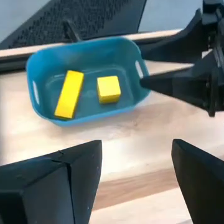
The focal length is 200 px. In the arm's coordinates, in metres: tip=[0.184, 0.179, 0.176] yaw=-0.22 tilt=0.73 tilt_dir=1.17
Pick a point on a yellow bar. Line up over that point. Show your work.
Yellow bar: at (69, 93)
Going straight down, the gripper lands at: (105, 175)
Offset right in the image ≈ -0.058 m
Offset up in the image ≈ 0.115 m
Image right, in the arm's axes = (cos(yaw), sin(yaw)) = (cos(-0.22), sin(-0.22)) = (0.976, -0.218)
Image up, in the arm's axes = (-sin(yaw), cos(yaw)) = (0.218, 0.976)
Move = offset right × image right + offset up × image up = -0.058 × (0.976, -0.218) + 0.115 × (0.218, 0.976) = (-0.032, 0.125) m
Target = tip + move = (0.184, 0.179) + (-0.032, 0.125) = (0.152, 0.304) m
Length of the move = √((-0.032)² + 0.125²) = 0.129 m
Already lined up (within 0.02 m)? 0.129 ≥ 0.02, so no
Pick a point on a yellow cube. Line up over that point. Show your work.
Yellow cube: at (108, 88)
Going straight down, the gripper lands at: (105, 175)
Offset right in the image ≈ -0.001 m
Offset up in the image ≈ 0.119 m
Image right, in the arm's axes = (cos(yaw), sin(yaw)) = (cos(-0.22), sin(-0.22)) = (0.976, -0.218)
Image up, in the arm's axes = (-sin(yaw), cos(yaw)) = (0.218, 0.976)
Move = offset right × image right + offset up × image up = -0.001 × (0.976, -0.218) + 0.119 × (0.218, 0.976) = (0.025, 0.116) m
Target = tip + move = (0.184, 0.179) + (0.025, 0.116) = (0.209, 0.295) m
Length of the move = √(0.025² + 0.116²) = 0.119 m
Already lined up (within 0.02 m)? 0.119 ≥ 0.02, so no
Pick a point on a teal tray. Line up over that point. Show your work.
Teal tray: at (42, 69)
Going straight down, the gripper lands at: (105, 175)
Offset right in the image ≈ -0.099 m
Offset up in the image ≈ 0.146 m
Image right, in the arm's axes = (cos(yaw), sin(yaw)) = (cos(-0.22), sin(-0.22)) = (0.976, -0.218)
Image up, in the arm's axes = (-sin(yaw), cos(yaw)) = (0.218, 0.976)
Move = offset right × image right + offset up × image up = -0.099 × (0.976, -0.218) + 0.146 × (0.218, 0.976) = (-0.065, 0.164) m
Target = tip + move = (0.184, 0.179) + (-0.065, 0.164) = (0.119, 0.343) m
Length of the move = √((-0.065)² + 0.164²) = 0.176 m
Already lined up (within 0.02 m)? 0.176 ≥ 0.02, so no
